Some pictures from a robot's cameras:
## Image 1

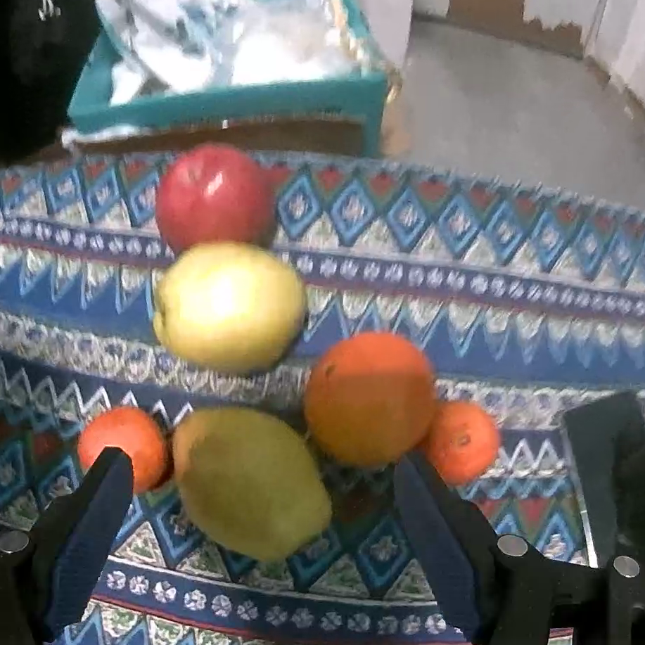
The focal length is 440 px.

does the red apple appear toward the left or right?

Left.

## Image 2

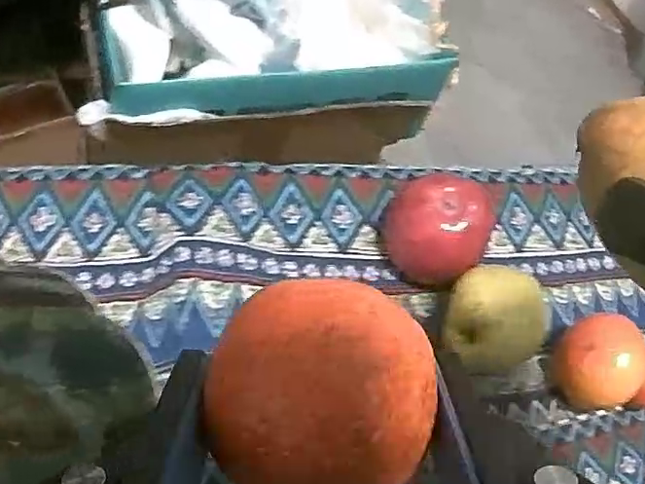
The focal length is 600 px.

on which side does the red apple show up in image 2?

Right.

